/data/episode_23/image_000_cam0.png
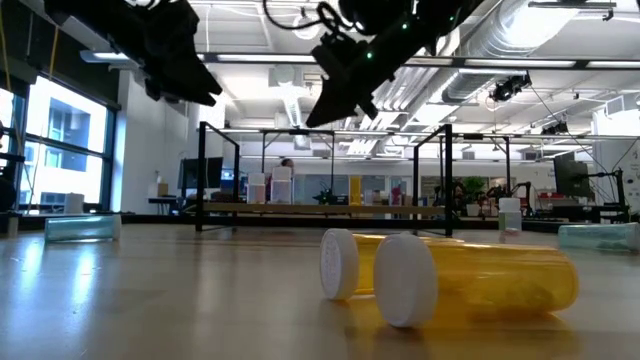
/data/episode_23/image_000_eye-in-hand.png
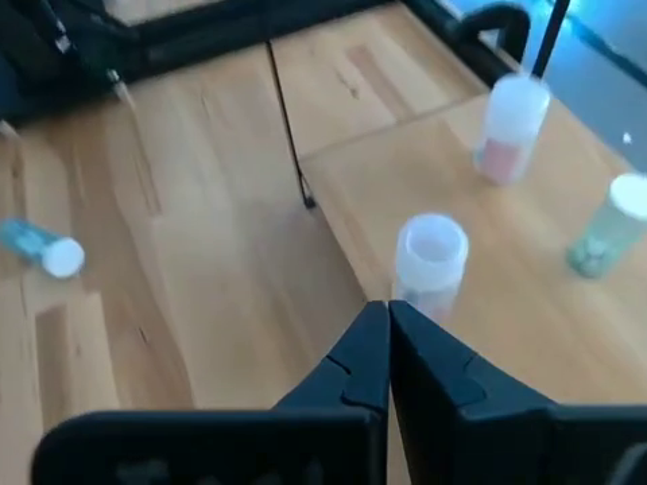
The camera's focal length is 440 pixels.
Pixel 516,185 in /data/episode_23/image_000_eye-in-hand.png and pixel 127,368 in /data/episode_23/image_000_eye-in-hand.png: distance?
27.8 centimeters.
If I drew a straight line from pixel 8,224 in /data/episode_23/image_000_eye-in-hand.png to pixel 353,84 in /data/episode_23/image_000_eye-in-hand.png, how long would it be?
30.8 centimeters.
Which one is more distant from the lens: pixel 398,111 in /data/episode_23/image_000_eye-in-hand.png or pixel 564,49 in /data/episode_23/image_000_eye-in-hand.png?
Pixel 564,49 in /data/episode_23/image_000_eye-in-hand.png.
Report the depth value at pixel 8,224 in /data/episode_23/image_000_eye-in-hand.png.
33.7 centimeters.
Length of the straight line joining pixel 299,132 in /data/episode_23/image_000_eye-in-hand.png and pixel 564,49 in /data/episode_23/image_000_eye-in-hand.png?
187.2 centimeters.
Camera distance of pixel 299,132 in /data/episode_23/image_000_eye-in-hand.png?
38.8 centimeters.
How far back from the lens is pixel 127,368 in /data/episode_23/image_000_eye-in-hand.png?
28.5 centimeters.
